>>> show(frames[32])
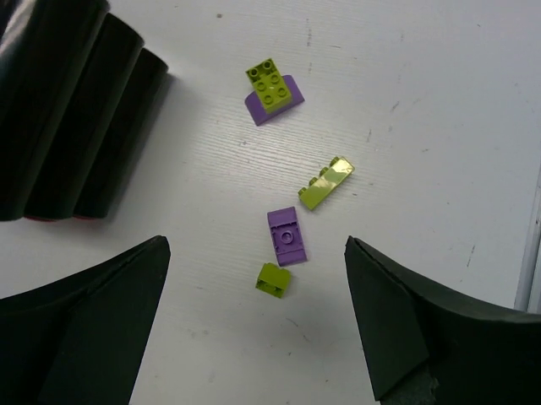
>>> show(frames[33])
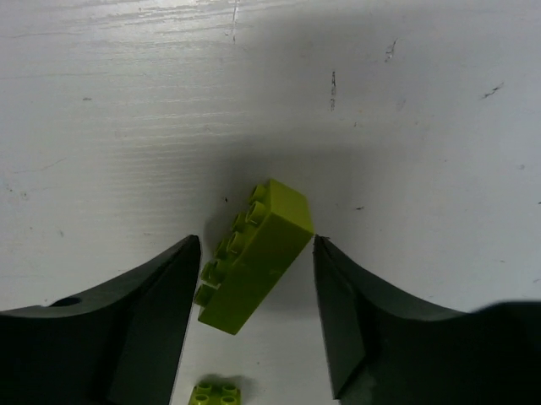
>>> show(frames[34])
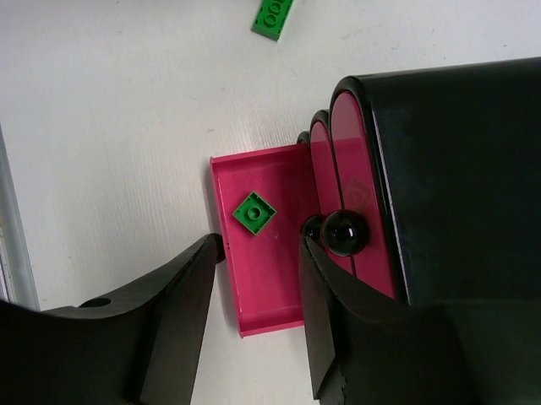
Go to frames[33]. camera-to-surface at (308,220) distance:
13.1 cm
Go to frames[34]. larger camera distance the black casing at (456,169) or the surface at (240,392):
the surface at (240,392)
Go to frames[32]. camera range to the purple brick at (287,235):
36.3 cm
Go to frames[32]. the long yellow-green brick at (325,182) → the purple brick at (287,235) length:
7.1 cm
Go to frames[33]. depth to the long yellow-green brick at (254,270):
13.2 cm
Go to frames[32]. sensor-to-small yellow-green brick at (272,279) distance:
34.9 cm
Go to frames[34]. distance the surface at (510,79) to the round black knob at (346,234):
13.7 cm
